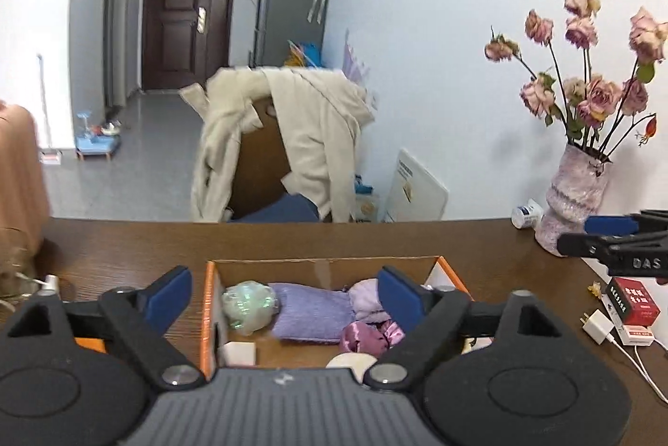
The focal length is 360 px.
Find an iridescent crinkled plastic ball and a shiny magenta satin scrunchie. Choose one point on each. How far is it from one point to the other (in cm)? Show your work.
Iridescent crinkled plastic ball: at (250, 303), depth ≈ 39.3 cm
Shiny magenta satin scrunchie: at (366, 334), depth ≈ 35.9 cm
Gap across the image ≈ 13.2 cm
Depth gap = 39.3 − 35.9 = 3.4 cm
Straight-line distance = √(gap across the image² + depth gap²) = √(13.2² + 3.4²) = 13.6 cm
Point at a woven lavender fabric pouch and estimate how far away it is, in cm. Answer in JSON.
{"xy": [311, 311], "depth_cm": 40.9}
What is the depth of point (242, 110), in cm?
104.1
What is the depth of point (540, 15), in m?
0.698
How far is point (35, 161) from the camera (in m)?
0.438
